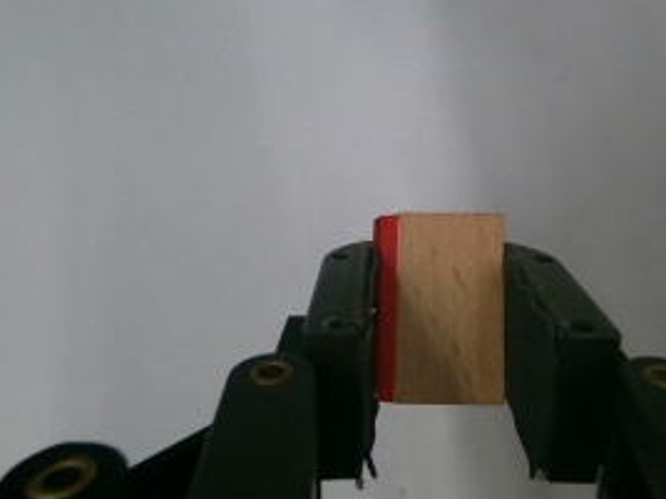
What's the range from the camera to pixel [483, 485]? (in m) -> 0.14 m
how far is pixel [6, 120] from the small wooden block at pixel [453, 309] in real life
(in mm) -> 179 mm
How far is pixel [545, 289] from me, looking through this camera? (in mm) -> 74 mm
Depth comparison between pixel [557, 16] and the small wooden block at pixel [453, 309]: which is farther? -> pixel [557, 16]
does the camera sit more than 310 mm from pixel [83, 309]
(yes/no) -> no
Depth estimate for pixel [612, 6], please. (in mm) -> 167 mm
